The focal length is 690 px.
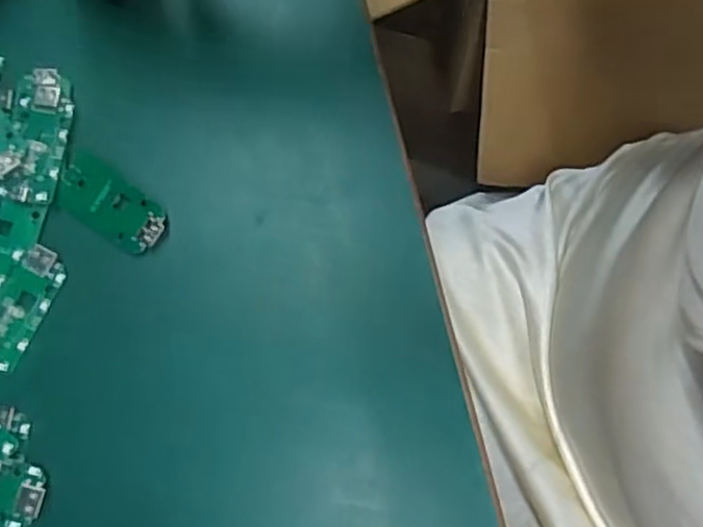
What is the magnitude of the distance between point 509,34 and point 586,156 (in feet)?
0.415

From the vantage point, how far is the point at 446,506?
1.043 ft

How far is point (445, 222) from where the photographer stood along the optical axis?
0.521 metres

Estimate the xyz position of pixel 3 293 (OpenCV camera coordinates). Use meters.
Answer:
(-0.175, 0.015, 0.344)

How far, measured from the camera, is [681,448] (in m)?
0.334

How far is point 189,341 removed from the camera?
341mm

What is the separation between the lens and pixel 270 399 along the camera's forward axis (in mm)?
332

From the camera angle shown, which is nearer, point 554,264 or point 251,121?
point 251,121

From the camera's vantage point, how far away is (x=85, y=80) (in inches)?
14.79

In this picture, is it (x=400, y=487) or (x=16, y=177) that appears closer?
(x=400, y=487)

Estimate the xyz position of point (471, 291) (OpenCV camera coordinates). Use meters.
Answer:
(0.084, 0.019, 0.490)

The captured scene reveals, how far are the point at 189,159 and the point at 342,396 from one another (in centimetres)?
14.5

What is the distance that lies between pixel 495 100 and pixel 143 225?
305 millimetres

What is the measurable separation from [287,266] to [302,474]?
0.336ft

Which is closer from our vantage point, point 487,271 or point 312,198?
point 312,198

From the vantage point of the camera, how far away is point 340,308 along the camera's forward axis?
0.348m

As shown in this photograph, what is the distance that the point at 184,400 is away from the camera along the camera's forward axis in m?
0.331

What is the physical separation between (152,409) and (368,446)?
104 mm

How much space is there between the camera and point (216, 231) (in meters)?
0.354

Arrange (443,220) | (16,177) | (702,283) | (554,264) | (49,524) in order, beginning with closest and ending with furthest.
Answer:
(702,283), (49,524), (16,177), (554,264), (443,220)

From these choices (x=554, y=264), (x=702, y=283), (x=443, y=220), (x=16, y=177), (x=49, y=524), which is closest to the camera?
(x=702, y=283)

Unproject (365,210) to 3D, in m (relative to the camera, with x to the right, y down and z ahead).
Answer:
(0.007, -0.027, 0.356)
